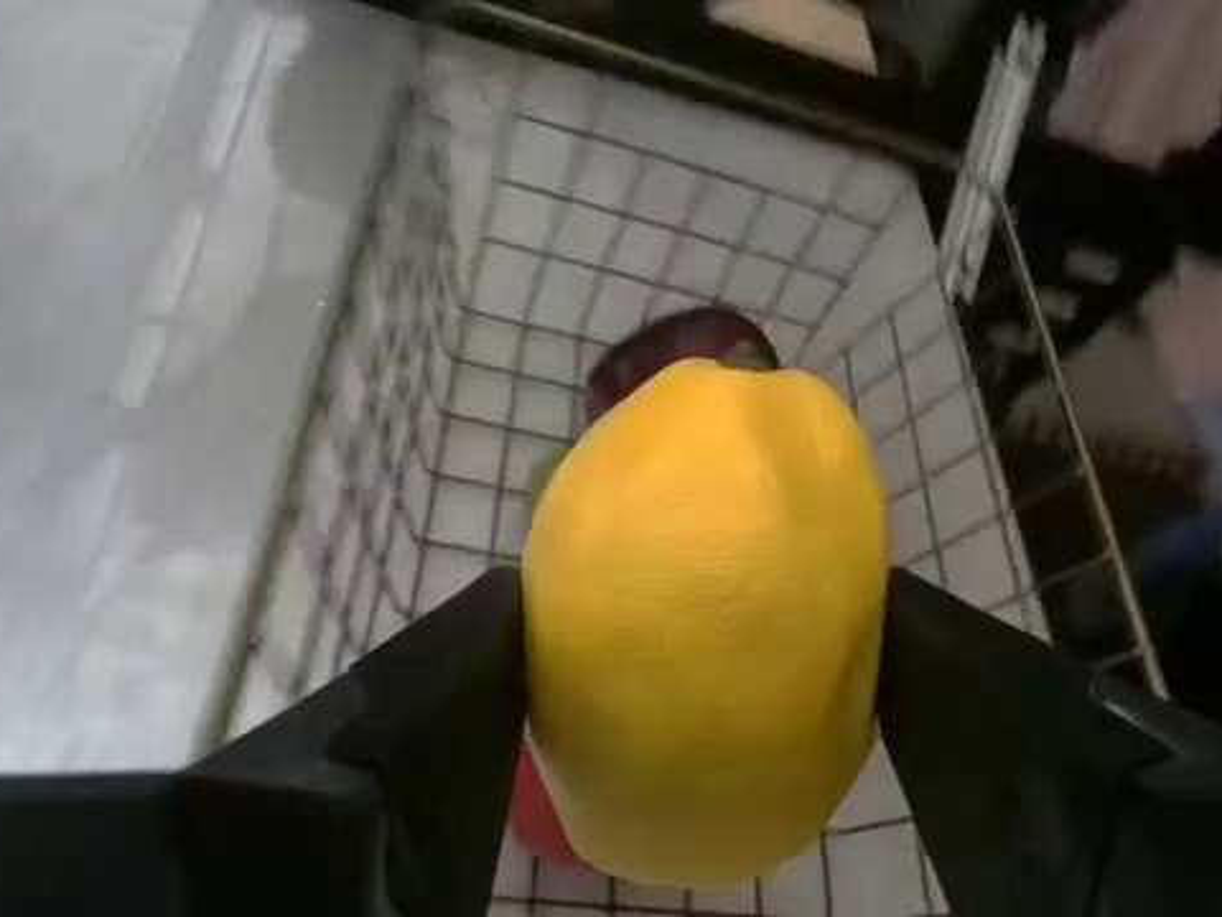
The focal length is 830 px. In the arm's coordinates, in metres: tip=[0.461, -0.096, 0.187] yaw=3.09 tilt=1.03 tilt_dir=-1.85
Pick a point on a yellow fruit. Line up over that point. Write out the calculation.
Yellow fruit: pixel (706, 536)
Spot straight below the gripper: (697, 609)
Error right in the picture ≈ -0.009 m
Error up in the picture ≈ -0.004 m
Picture right, in the arm's axes = (cos(yaw), sin(yaw)) = (cos(3.09), sin(3.09)) = (-0.999, 0.052)
Picture up, in the arm's axes = (-sin(yaw), cos(yaw)) = (-0.052, -0.999)
Move = error right × picture right + error up × picture up = -0.009 × (-0.999, 0.052) + (-0.004) × (-0.052, -0.999) = (0.009, 0.004) m
Target = tip + move = (0.461, -0.096) + (0.009, 0.004) = (0.470, -0.092) m
Distance to move = √(0.009² + 0.004²) = 0.010 m
Lined up already (within 0.02 m)? 0.010 < 0.02, so yes
